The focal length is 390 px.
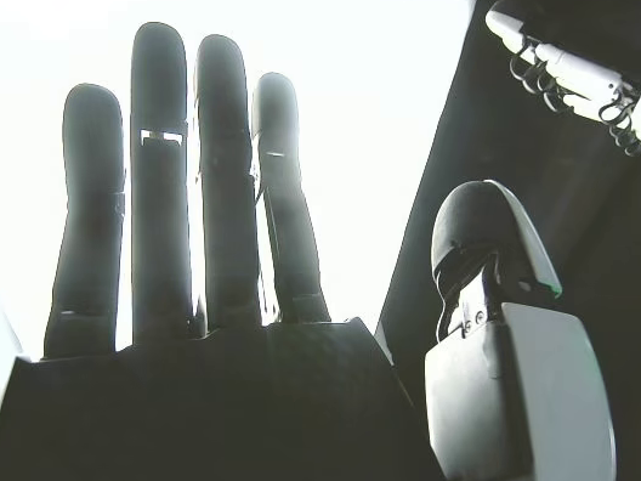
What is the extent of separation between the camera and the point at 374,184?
57.3 cm

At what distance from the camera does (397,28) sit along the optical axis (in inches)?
19.42

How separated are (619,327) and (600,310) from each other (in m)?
0.048

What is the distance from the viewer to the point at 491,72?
58.0 centimetres

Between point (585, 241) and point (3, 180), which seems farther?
point (585, 241)

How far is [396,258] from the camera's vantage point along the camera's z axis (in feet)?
2.166

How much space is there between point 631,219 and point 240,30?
671mm

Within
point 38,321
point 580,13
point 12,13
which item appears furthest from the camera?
point 580,13

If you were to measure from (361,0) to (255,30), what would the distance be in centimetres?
13.4

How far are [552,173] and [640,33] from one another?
21.3 centimetres

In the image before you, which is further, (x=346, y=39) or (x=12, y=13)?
(x=346, y=39)

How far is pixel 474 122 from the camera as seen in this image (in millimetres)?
601

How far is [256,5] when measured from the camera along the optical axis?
1.313ft

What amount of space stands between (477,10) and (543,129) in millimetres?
206

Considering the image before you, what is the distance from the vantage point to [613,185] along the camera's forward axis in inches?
24.86

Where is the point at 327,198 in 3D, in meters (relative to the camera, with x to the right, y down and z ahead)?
(0.009, -0.057, 0.544)

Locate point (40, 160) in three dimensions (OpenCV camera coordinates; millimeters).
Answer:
(-259, -75, 347)

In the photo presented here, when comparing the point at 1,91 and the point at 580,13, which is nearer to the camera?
the point at 1,91

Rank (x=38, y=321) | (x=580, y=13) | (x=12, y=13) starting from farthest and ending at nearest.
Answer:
(x=580, y=13)
(x=38, y=321)
(x=12, y=13)

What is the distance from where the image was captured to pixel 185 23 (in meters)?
0.373

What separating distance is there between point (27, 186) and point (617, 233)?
84.2 centimetres

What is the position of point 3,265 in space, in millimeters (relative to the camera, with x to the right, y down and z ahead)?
(-314, 23, 357)

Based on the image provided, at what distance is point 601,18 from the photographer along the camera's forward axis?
1.837 feet
